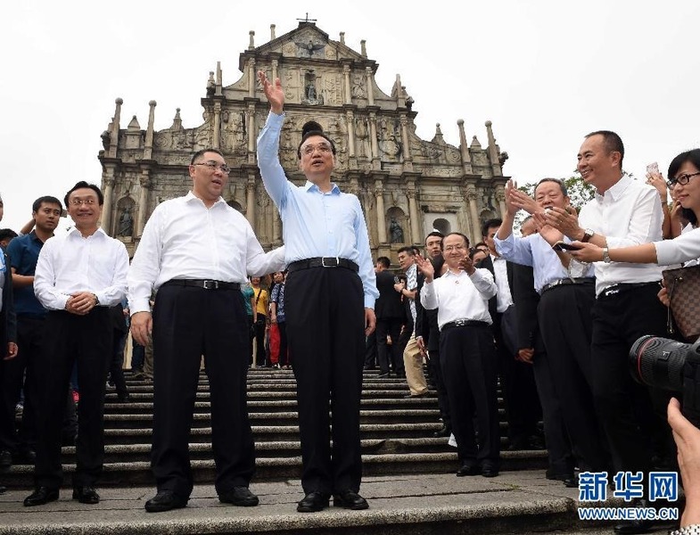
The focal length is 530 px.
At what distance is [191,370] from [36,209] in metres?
2.74

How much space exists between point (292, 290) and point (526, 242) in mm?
2055

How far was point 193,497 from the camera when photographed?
132 inches

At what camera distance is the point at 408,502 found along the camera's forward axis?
2.91m

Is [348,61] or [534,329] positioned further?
[348,61]

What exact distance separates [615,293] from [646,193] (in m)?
0.63

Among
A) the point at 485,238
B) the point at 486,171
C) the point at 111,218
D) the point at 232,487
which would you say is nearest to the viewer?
the point at 232,487

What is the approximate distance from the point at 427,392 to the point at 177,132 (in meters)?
19.1

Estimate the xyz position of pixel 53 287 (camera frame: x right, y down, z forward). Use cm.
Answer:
(-199, 13, 357)

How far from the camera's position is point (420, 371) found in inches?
268

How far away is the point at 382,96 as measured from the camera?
25.0 metres

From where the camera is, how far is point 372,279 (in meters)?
3.57

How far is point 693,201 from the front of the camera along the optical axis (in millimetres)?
2719

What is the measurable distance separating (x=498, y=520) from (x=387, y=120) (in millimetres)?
23094

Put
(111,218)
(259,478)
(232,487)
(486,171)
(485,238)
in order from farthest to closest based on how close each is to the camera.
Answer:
(486,171) > (111,218) > (485,238) > (259,478) > (232,487)

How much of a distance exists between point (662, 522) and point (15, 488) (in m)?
4.20

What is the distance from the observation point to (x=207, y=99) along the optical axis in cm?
2291

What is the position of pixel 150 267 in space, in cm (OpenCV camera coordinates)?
(-127, 0, 339)

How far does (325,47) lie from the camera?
25250 millimetres

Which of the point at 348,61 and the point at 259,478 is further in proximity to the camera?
the point at 348,61

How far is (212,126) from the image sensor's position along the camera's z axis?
74.5 ft

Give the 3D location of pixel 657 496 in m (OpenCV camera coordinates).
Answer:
(1.34, 0.99, 2.32)
